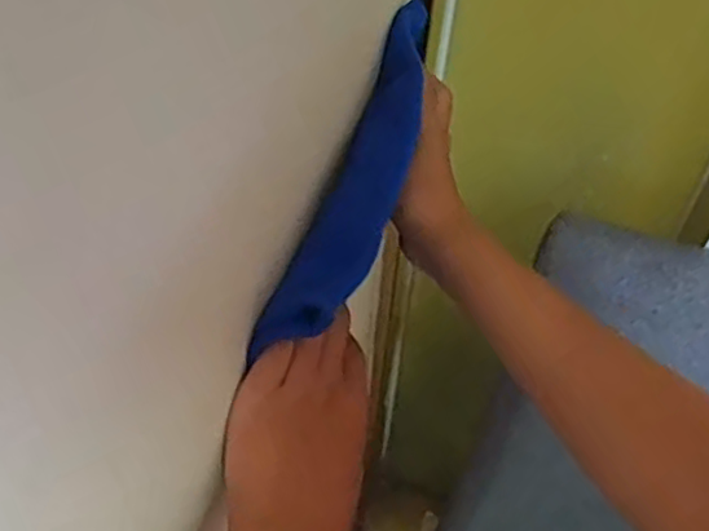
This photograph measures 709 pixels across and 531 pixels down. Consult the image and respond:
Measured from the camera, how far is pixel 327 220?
47.3cm

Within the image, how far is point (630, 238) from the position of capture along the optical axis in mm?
675

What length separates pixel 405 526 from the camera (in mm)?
1391

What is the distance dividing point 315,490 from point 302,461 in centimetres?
1.5

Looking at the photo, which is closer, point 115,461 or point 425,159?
point 425,159

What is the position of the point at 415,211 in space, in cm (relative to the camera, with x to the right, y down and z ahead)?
(3.9, -3.4, 49.0)

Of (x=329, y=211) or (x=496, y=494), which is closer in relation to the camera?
(x=329, y=211)

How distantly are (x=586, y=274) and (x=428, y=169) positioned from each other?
0.25m

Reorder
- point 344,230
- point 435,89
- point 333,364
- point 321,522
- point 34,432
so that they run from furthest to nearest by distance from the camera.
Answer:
point 34,432
point 435,89
point 344,230
point 333,364
point 321,522

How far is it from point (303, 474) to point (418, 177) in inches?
8.25

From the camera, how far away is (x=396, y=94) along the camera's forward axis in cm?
52.4

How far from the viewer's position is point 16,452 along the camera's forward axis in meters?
0.64

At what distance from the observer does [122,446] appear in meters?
0.69

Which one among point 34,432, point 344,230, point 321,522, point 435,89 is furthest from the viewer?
point 34,432

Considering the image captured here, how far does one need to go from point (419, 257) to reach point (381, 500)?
39.89 inches

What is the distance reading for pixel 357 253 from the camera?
46.7cm

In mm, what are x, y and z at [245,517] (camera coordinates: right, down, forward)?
(-52, 121, 373)

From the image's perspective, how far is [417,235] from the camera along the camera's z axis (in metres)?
0.49

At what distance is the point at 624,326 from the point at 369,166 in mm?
325

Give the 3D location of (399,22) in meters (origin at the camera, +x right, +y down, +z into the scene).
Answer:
(0.031, -0.172, 0.552)

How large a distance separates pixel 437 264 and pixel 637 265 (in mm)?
266

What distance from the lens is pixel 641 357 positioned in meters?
0.41
